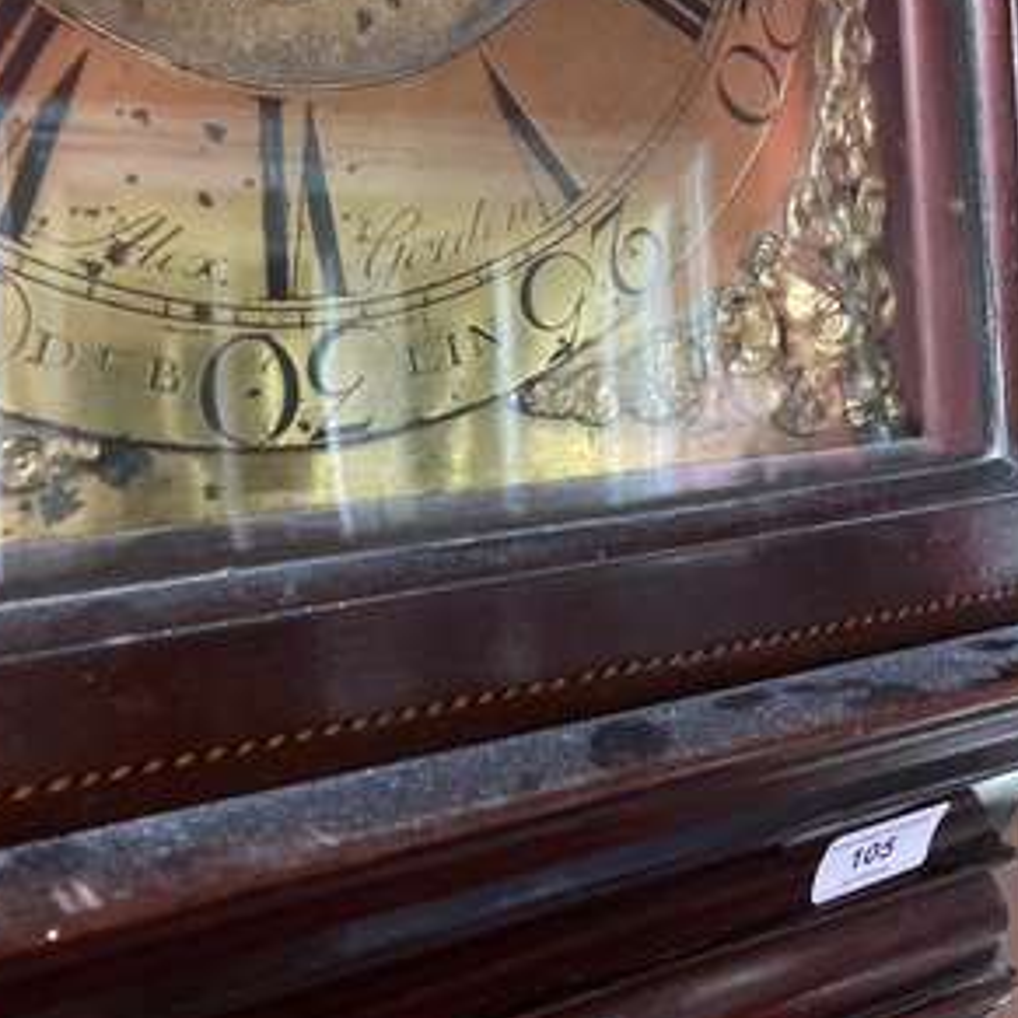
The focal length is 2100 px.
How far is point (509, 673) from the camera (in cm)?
39.9
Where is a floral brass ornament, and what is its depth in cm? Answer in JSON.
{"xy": [781, 295], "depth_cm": 46.8}
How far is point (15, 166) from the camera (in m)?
0.374
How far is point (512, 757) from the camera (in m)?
0.395
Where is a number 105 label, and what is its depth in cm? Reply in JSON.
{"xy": [876, 855], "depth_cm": 48.4}
